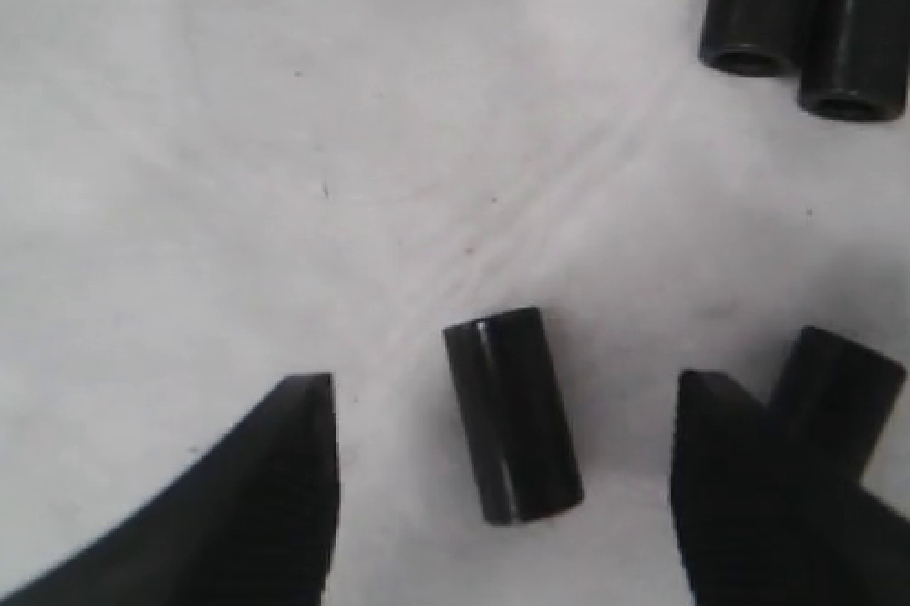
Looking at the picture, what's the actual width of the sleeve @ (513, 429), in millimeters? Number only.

17

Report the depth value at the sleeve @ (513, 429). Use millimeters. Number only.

149

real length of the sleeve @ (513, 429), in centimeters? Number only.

3.3

